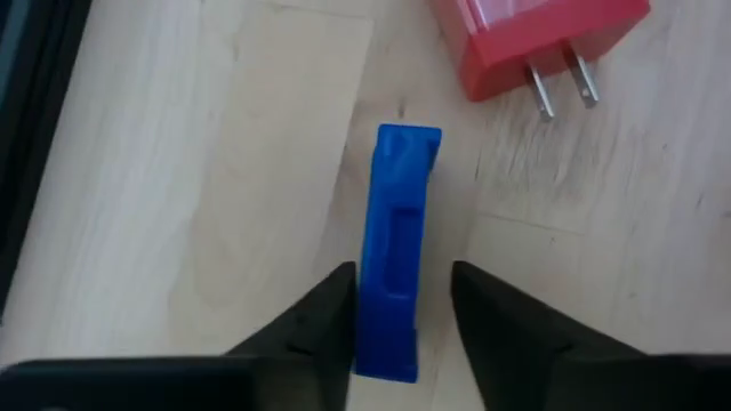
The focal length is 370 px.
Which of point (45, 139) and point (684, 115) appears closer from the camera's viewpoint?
point (684, 115)

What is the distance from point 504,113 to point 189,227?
113mm

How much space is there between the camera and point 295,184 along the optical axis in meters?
0.12

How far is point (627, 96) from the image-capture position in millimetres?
114

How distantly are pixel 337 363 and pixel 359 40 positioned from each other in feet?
0.34

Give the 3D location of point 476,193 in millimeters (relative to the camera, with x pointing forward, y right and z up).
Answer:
(117, 34, 5)

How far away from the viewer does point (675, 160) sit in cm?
11.1

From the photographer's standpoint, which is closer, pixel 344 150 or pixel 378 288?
pixel 378 288

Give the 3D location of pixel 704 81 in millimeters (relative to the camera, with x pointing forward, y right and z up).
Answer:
(112, 103, 39)

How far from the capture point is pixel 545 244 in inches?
4.49

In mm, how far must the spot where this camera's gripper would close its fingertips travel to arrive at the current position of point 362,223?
22

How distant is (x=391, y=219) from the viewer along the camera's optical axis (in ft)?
0.29

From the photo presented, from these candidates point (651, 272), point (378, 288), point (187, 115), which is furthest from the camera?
point (187, 115)

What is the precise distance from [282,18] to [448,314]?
11.5 cm

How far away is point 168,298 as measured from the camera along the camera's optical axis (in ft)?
0.42

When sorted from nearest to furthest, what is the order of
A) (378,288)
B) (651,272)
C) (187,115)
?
(378,288)
(651,272)
(187,115)

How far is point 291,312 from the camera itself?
73mm

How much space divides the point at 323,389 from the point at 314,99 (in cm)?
9.3

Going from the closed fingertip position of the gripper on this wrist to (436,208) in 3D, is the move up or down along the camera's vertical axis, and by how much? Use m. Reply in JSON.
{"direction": "up", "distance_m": 0.020}

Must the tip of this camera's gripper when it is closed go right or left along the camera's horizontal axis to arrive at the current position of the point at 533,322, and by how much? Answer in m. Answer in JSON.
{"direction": "right", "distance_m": 0.020}

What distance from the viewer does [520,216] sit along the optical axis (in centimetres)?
11.5

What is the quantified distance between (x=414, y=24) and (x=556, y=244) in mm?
85

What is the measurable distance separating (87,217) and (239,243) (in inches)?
2.35

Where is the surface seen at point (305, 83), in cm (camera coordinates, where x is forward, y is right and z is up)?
(12.7, -2.2, 4.3)

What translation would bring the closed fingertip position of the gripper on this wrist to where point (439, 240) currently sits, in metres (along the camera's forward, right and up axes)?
(0.008, 0.012, 0.009)

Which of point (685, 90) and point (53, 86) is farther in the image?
point (53, 86)

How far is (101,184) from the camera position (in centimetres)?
13.4
